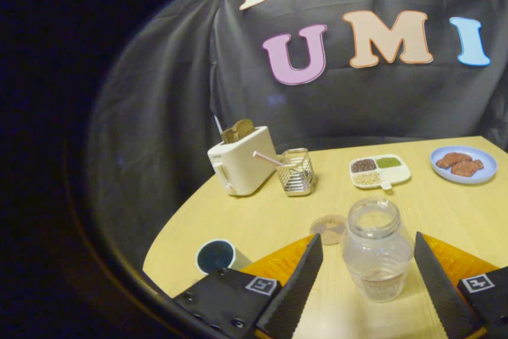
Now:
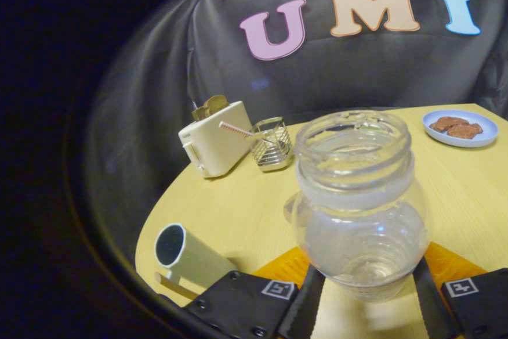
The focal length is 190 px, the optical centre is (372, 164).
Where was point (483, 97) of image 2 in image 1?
[490, 128]
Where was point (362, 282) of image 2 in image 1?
[378, 284]
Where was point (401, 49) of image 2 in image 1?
[414, 81]
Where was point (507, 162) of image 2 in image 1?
[501, 197]
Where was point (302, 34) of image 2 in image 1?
[323, 62]
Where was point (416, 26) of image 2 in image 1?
[430, 59]
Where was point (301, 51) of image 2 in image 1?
[321, 79]
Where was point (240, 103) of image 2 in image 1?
[265, 128]
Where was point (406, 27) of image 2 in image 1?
[420, 59]
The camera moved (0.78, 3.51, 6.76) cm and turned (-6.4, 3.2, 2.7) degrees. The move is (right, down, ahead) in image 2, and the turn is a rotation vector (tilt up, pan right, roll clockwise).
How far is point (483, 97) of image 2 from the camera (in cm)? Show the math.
Match in image 1: (490, 128)
Lens distortion: too large to triangulate
Estimated depth: about 64.7 cm
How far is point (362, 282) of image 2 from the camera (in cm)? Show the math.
Match in image 1: (378, 284)
Lens distortion: too large to triangulate
Estimated depth: about 7.9 cm
